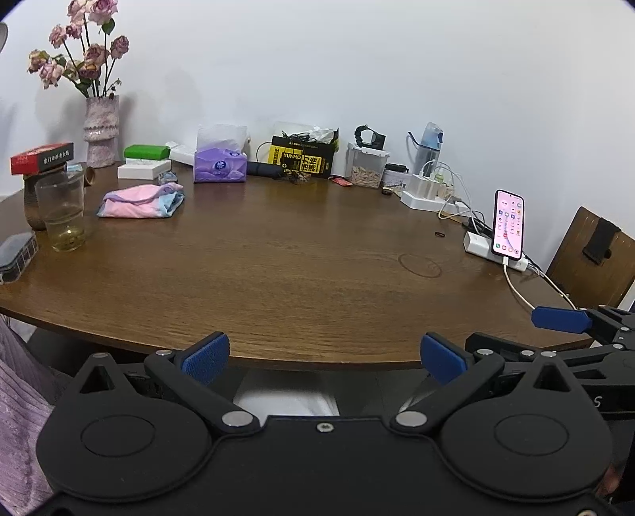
> How far does the camera sit from point (x=291, y=165)? Answer in cm. Number only.
83.3
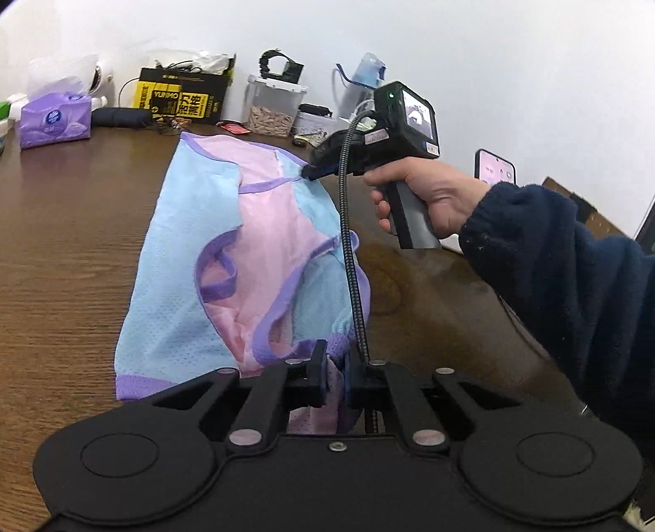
> How far does the camera sit from point (x=119, y=368)? Answer in cm. Number only.
13.2
